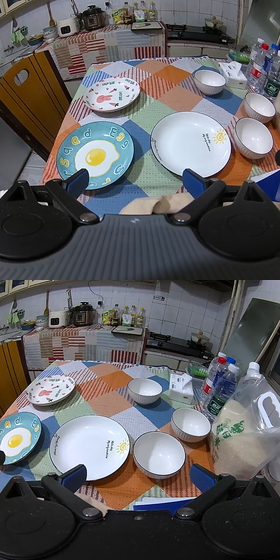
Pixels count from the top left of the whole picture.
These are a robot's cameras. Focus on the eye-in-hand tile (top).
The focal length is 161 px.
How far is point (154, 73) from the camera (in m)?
0.646
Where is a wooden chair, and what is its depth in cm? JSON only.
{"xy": [24, 97], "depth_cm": 54.2}
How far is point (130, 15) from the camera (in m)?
1.370
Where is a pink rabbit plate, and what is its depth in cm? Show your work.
Position in the image: (111, 94)
Endpoints: (84, 103), (139, 85)
Size in pixels = √((139 − 84)² + (103 − 85)²) = 58 px
True size ≈ 19.6 cm
Distance from the camera = focal length × true size ÷ size in pixels = 161 × 19.6 ÷ 58 = 54.4 cm
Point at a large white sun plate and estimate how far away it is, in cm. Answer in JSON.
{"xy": [191, 143], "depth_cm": 38.7}
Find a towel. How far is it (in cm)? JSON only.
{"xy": [153, 204], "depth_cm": 24.4}
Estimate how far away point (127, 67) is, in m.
0.708
